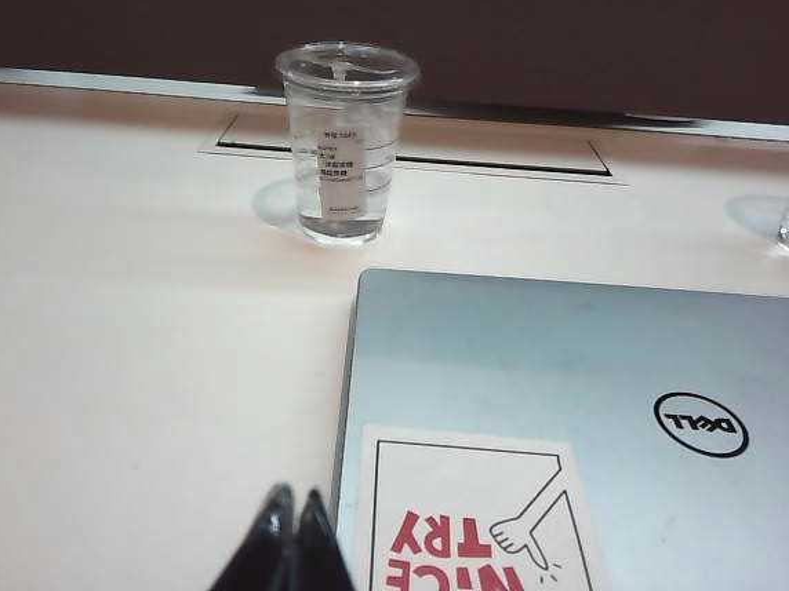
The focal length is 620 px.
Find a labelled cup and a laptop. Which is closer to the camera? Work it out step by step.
Labelled cup: pixel (345, 142), depth: about 40.5 cm
Laptop: pixel (568, 371), depth: about 31.7 cm
Comparison: 31.7 < 40.5
Closer: laptop
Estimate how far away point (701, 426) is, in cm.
28.9
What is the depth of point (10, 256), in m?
0.417
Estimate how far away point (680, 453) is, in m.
0.275
